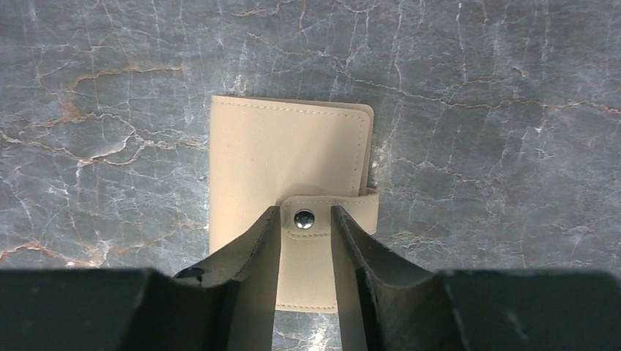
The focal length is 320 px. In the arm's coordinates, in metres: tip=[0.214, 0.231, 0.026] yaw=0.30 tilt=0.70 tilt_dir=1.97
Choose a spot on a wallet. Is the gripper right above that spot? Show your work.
Wallet: pixel (290, 145)
Where the gripper would land: (307, 208)
Error right in the image ≈ -0.008 m
Error up in the image ≈ 0.031 m
Image right, in the arm's axes = (cos(yaw), sin(yaw)) = (cos(0.30), sin(0.30)) = (0.955, 0.296)
Image up, in the arm's axes = (-sin(yaw), cos(yaw)) = (-0.296, 0.955)
Move = error right · image right + error up · image up = -0.008 · (0.955, 0.296) + 0.031 · (-0.296, 0.955) = (-0.017, 0.027) m
Goal = tip + move = (0.214, 0.231) + (-0.017, 0.027) = (0.197, 0.258) m
Length of the move = √((-0.017)² + 0.027²) = 0.032 m
Lined up (within 0.02 m)? 0.032 ≥ 0.02, so no
